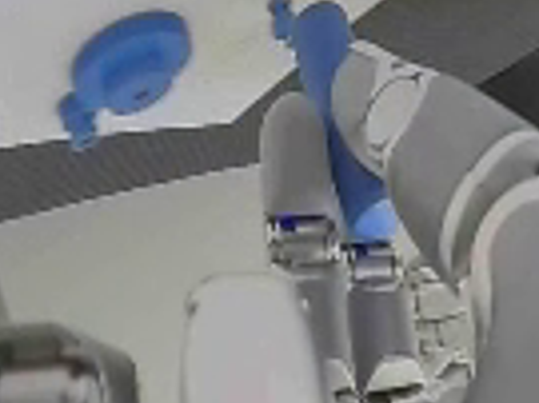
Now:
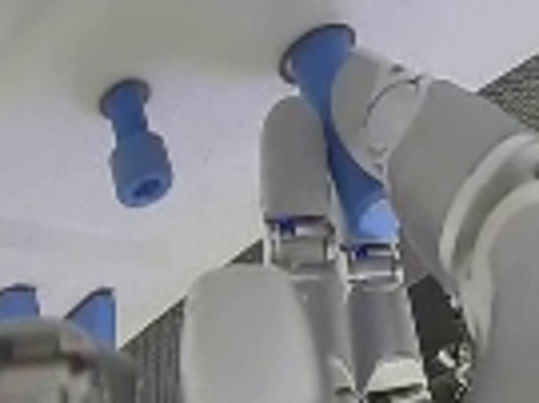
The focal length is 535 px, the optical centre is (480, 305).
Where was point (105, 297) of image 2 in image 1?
out of view
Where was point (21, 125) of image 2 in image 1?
out of view
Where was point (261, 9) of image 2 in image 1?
out of view
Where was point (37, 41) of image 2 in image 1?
out of view
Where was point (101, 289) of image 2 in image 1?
out of view
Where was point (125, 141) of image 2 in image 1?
out of view
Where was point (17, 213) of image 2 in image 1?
out of view
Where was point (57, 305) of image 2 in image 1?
out of view
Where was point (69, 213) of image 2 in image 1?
out of view
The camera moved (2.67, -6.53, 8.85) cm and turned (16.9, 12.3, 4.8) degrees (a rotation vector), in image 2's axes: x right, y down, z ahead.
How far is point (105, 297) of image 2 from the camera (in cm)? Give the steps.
Match in image 1: out of view, so can't triangulate
Depth by eye ≈ 17.0 cm
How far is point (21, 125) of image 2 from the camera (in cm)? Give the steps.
Match in image 1: out of view, so can't triangulate
Depth by eye ≈ 8.9 cm
